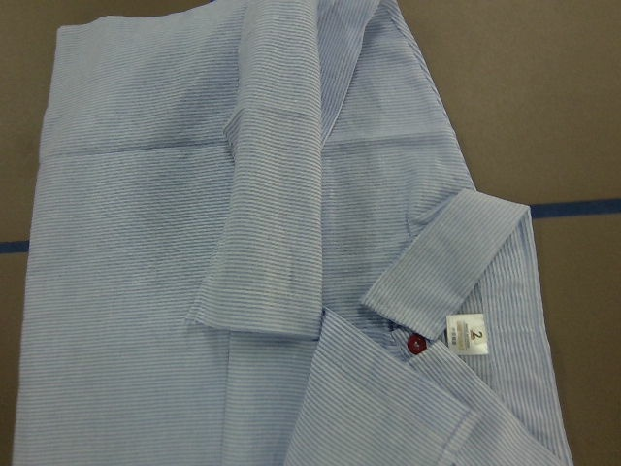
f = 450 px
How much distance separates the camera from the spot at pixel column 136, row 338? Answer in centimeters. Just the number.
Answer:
33.1
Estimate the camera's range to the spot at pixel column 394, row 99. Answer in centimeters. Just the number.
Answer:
33.4
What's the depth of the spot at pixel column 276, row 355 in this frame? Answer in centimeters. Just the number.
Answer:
30.8
